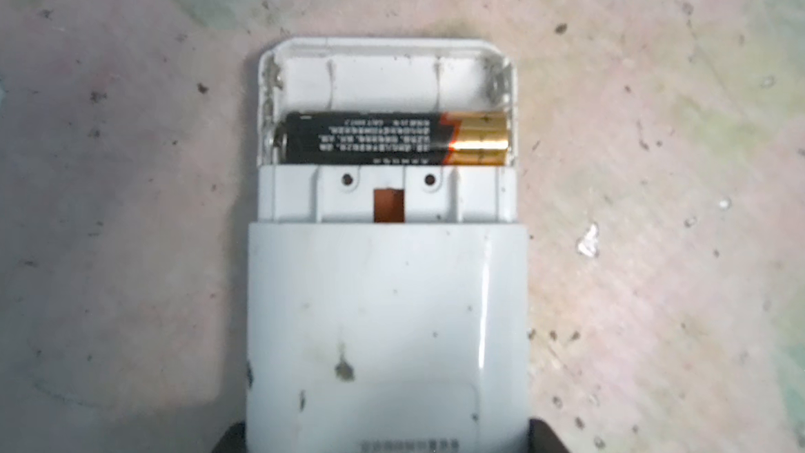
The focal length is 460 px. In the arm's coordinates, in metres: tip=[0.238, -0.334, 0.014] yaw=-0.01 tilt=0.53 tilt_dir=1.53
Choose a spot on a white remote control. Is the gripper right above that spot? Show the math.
White remote control: pixel (385, 351)
Where the gripper would land: (379, 442)
Gap right in the image ≈ 0.001 m
Gap up in the image ≈ 0.020 m
Image right, in the arm's axes = (cos(yaw), sin(yaw)) = (cos(-0.01), sin(-0.01)) = (1.000, -0.010)
Image up, in the arm's axes = (-sin(yaw), cos(yaw)) = (0.010, 1.000)
Move = gap right × image right + gap up × image up = 0.001 × (1.000, -0.010) + 0.020 × (0.010, 1.000) = (0.001, 0.020) m
Goal = tip + move = (0.238, -0.334) + (0.001, 0.020) = (0.239, -0.314) m
Distance to move = √(0.001² + 0.020²) = 0.02002 m
Lined up (within 0.02 m)? 0.02002 ≥ 0.02, so no
